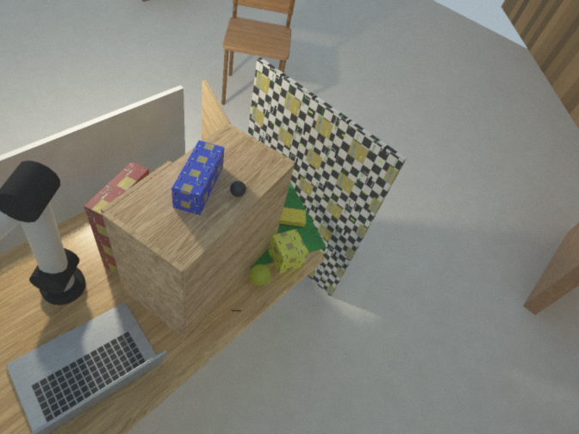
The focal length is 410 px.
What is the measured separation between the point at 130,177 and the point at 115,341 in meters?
0.470

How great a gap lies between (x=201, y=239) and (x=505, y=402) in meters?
1.774

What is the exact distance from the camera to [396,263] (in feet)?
7.722

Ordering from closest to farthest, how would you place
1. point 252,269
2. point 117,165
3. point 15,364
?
point 15,364 < point 252,269 < point 117,165

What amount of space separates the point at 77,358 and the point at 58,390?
0.288 ft

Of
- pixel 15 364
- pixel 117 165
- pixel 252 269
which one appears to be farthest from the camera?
pixel 117 165

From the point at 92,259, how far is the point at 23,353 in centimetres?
32.8

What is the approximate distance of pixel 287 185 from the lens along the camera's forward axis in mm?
1252

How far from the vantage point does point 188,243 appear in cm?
96.4

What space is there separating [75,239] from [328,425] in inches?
49.76

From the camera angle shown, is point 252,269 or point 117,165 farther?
point 117,165

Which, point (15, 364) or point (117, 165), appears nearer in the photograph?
point (15, 364)

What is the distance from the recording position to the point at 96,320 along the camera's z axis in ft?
3.897

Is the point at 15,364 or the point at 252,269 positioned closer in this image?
the point at 15,364

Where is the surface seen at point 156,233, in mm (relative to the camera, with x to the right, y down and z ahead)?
(-316, 40, 964)

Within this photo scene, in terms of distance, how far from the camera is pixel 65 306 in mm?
1208

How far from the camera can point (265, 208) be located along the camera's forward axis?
119.1 cm

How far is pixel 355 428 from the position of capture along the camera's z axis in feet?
5.775

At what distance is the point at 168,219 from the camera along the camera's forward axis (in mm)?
996

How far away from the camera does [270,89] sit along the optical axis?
1.661 m

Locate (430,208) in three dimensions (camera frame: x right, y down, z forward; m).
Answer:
(0.916, -0.054, 2.678)

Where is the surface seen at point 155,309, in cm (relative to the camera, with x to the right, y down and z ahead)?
(-39.6, 27.3, 120.0)

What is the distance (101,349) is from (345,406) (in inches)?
44.37
